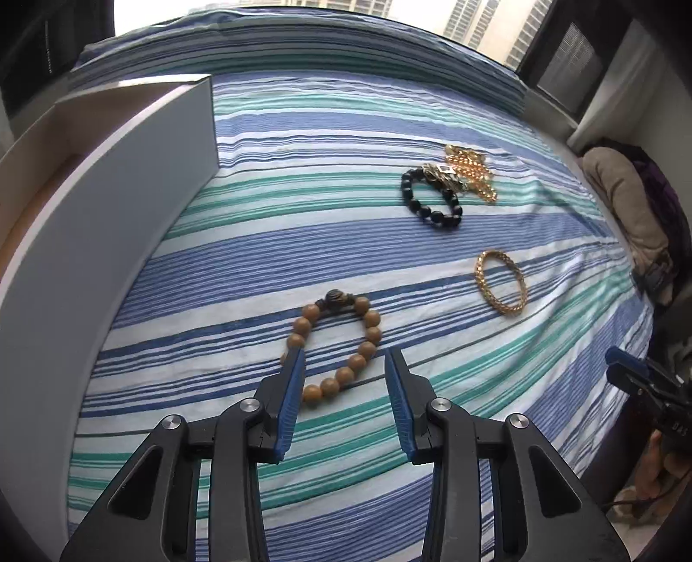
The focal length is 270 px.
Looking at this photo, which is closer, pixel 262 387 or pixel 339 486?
pixel 262 387

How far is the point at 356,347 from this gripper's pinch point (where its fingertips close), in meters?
0.043

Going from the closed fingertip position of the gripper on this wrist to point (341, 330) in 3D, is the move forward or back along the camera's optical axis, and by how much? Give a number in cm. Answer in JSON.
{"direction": "forward", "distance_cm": 4.5}

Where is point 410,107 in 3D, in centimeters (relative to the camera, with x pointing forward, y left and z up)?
(37.3, -11.5, 30.6)

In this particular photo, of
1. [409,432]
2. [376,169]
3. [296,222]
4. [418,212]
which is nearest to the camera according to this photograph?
[409,432]

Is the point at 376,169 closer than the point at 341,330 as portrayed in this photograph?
No

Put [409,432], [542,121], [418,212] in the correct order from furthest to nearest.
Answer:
[542,121], [418,212], [409,432]

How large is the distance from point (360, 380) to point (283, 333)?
5.7 cm

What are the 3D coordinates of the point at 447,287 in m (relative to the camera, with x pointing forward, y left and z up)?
(0.211, -0.086, -0.001)

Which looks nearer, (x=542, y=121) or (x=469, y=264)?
(x=469, y=264)

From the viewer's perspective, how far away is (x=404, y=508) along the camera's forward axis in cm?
12.5

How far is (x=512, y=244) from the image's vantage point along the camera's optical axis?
0.258 metres

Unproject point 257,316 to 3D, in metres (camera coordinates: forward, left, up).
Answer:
(0.168, 0.057, -0.020)

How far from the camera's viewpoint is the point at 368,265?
204 millimetres

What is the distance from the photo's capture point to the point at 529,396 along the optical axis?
0.581 feet

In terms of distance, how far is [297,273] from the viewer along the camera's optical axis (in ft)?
0.621

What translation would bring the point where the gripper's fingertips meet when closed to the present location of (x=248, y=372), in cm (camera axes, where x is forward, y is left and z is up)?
(2.0, 5.8, -1.8)

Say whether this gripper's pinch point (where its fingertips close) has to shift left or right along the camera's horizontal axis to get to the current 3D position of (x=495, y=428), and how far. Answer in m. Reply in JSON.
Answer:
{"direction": "right", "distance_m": 0.050}

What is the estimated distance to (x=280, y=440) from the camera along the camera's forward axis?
0.227 ft

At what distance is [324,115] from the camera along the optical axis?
11.90 inches

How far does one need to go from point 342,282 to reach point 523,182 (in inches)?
14.73

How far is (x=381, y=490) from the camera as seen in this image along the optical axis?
130mm

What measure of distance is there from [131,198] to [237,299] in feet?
0.339

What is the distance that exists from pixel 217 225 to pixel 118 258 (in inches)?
3.37

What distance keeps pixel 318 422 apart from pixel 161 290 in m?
0.140

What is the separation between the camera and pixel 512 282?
230mm

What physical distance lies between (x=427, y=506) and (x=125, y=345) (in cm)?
23.4
